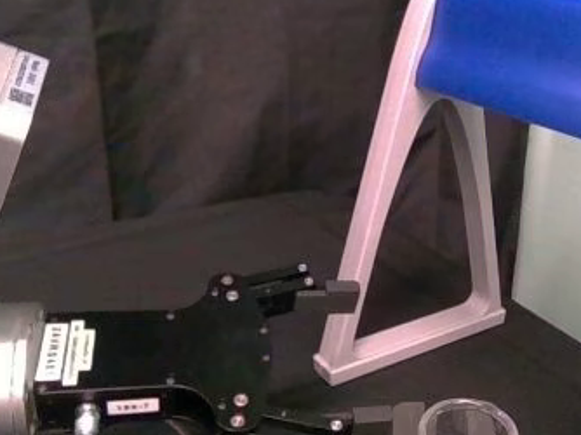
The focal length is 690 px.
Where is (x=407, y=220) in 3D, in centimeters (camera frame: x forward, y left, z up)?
(91.6, -15.9, -0.3)

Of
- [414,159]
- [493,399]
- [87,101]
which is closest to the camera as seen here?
[493,399]

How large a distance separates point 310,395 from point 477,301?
16.8cm

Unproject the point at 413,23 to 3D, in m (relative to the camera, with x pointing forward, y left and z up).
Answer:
(0.426, -0.078, 0.124)

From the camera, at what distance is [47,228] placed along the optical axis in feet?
2.41

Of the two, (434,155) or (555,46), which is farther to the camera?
(434,155)

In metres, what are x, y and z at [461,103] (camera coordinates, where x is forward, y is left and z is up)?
(0.457, -0.117, 0.078)

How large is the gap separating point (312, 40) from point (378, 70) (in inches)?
3.58

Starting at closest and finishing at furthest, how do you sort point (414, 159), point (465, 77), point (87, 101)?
point (465, 77) → point (87, 101) → point (414, 159)

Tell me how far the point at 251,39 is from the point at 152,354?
48.3cm

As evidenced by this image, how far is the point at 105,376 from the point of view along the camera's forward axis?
304 mm

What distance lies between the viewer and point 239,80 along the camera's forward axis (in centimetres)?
74.6

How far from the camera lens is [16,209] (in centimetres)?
71.4

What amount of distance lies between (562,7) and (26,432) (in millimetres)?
315

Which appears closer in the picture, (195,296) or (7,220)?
(195,296)

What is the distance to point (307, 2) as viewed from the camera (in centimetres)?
73.3

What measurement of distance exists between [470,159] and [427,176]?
414mm

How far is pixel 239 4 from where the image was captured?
0.71 metres

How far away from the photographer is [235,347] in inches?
12.80

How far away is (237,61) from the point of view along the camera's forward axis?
2.415ft

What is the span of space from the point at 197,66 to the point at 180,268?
0.697ft

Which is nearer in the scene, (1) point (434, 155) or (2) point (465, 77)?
(2) point (465, 77)

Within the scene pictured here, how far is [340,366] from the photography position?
49.3 cm
